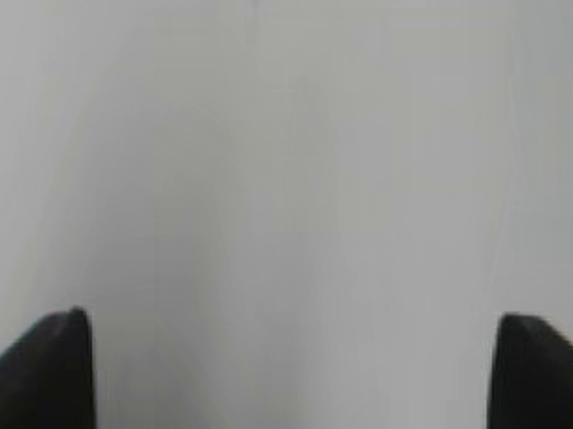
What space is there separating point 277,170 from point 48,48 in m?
0.12

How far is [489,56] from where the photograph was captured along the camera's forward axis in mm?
389

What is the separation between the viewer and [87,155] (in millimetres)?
381

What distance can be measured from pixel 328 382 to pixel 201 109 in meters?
0.13

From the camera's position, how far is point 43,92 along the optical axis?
38.9 cm

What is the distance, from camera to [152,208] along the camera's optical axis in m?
0.37

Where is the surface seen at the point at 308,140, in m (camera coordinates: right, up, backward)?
(0.009, 0.031, -0.380)

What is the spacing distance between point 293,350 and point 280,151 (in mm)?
83

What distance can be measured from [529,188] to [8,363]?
0.981 ft

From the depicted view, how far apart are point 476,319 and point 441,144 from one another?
7.4 centimetres

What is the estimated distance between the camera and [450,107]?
0.38 m

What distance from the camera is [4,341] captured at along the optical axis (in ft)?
1.18

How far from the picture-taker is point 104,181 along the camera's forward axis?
1.238ft

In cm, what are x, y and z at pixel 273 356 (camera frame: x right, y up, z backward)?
(-0.5, -5.4, -35.4)

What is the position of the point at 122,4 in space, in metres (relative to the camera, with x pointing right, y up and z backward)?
(-0.074, 0.095, -0.401)

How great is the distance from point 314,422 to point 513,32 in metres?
0.19

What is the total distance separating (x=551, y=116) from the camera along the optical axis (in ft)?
1.24

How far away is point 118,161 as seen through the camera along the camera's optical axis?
1.246ft
